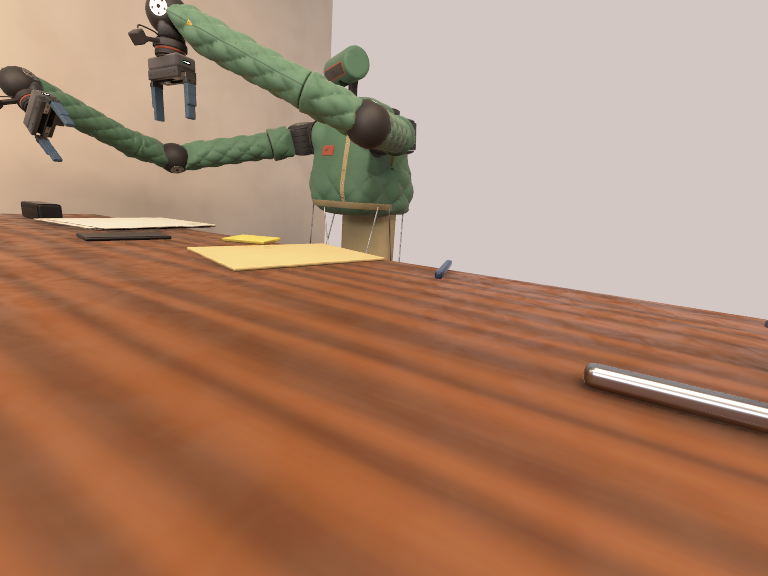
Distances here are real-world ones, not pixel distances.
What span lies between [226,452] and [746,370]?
39.2cm

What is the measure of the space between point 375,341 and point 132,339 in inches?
7.18

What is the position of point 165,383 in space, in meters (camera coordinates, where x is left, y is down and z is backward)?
(0.128, 0.056, -0.211)

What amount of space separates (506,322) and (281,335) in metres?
0.227

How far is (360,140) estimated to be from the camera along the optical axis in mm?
897

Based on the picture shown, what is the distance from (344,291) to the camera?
0.453 m

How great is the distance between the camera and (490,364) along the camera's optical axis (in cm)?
27.1

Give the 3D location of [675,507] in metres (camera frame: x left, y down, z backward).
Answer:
(-0.119, 0.090, -0.147)

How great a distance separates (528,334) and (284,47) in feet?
8.500

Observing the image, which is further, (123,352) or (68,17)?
(68,17)

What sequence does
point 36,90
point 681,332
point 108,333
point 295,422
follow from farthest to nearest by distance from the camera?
1. point 36,90
2. point 681,332
3. point 108,333
4. point 295,422

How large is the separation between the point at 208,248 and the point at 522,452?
0.647 meters

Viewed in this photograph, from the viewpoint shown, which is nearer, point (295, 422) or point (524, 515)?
point (524, 515)

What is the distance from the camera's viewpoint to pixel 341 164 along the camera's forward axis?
1.468m

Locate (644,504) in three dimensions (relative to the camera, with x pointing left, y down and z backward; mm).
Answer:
(-107, 89, -148)

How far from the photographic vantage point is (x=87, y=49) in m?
1.424

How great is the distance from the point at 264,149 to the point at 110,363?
1513 mm

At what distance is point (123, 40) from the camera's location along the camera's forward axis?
152.2 cm

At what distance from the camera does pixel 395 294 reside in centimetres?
45.7

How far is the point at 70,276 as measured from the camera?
427 mm

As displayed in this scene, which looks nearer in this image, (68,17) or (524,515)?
(524,515)

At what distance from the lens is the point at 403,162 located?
1647 millimetres

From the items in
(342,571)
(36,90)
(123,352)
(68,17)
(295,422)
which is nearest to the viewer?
(342,571)
